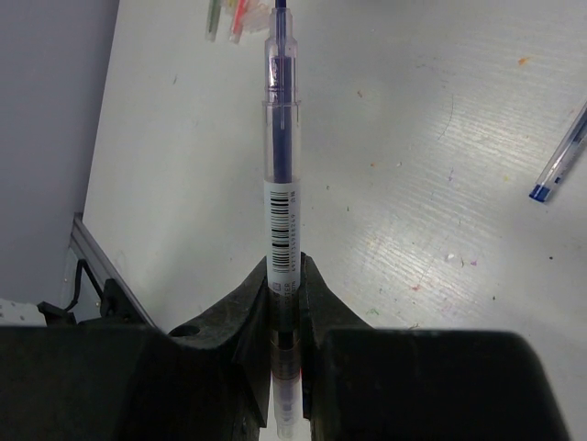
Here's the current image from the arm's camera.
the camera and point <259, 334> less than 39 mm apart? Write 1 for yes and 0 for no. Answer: 0
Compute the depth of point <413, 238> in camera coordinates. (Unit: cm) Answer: Its depth is about 24.7 cm.
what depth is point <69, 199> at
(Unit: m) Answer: Roughly 0.663 m.
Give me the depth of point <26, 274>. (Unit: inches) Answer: The depth is 26.4 in.
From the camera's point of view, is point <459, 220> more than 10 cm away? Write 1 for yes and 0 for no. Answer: 1
